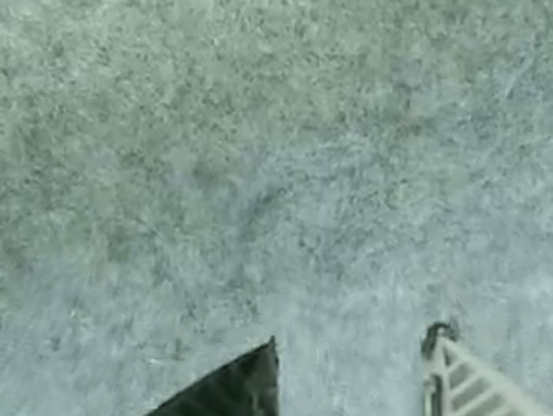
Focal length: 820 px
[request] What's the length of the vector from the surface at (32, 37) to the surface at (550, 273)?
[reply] 124 millimetres
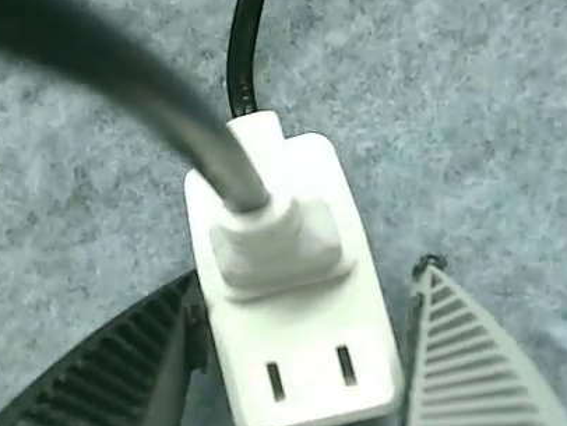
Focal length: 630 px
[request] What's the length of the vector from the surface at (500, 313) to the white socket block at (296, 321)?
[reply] 48 millimetres
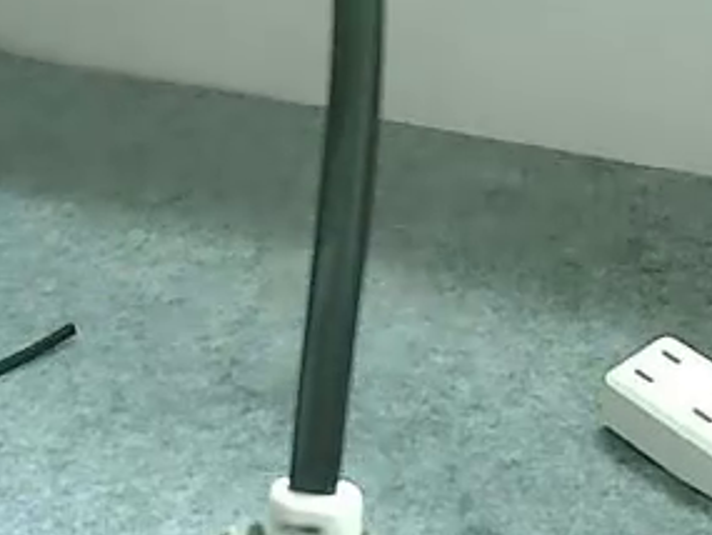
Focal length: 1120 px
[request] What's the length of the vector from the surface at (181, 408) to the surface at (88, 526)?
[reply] 55 millimetres
